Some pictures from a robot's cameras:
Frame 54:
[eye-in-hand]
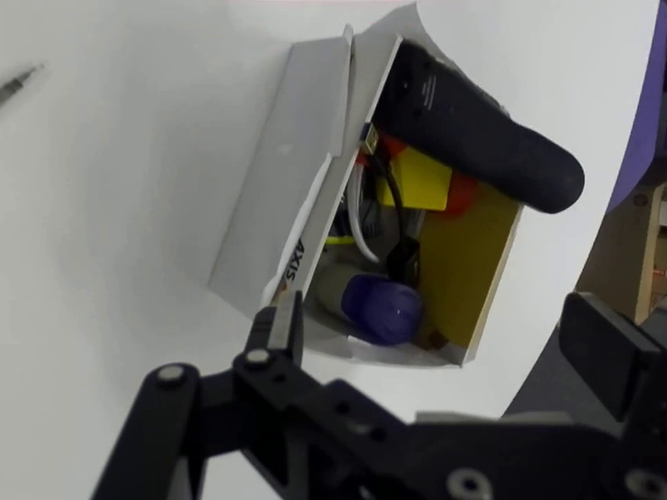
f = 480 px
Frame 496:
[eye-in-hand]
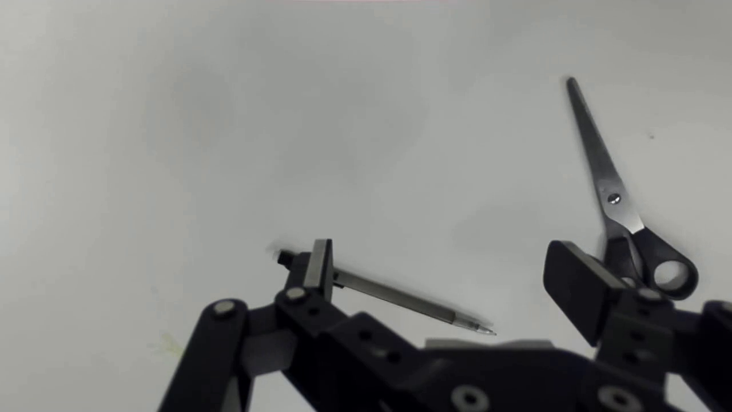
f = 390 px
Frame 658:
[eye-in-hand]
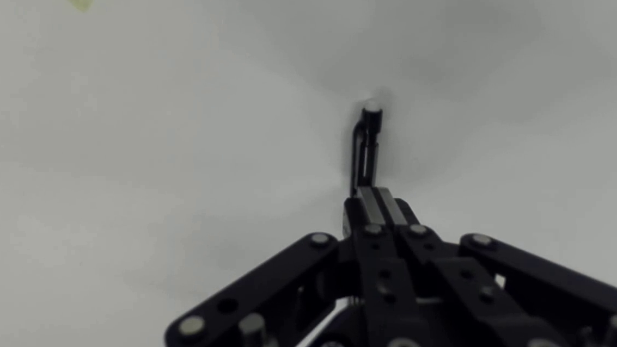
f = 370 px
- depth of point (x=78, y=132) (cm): 16.7
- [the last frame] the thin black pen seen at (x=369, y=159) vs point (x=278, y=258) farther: thin black pen seen at (x=369, y=159)
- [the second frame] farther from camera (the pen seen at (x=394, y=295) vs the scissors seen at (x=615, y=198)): pen
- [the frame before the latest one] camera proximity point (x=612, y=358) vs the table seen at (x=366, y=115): point (x=612, y=358)
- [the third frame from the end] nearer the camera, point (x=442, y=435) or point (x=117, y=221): point (x=442, y=435)
